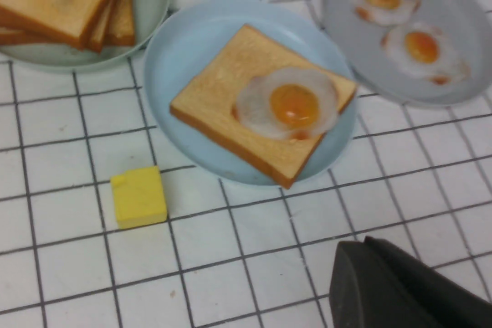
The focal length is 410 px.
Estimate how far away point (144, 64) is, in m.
0.345
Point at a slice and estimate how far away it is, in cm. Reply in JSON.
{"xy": [252, 56], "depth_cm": 36.1}
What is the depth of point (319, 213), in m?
0.338
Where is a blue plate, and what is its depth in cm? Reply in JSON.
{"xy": [191, 38], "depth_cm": 38.3}
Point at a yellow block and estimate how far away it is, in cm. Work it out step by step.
Pixel: (136, 186)
Edge pixels: (114, 202), (163, 193)
Span in the image = √((163 − 114)² + (202 − 193)²) = 50 px
Physical span ≈ 3.4 cm
Depth = focal length × physical span ÷ span in the image = 410 × 3.4 ÷ 50 = 27.9 cm
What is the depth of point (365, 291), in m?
0.092
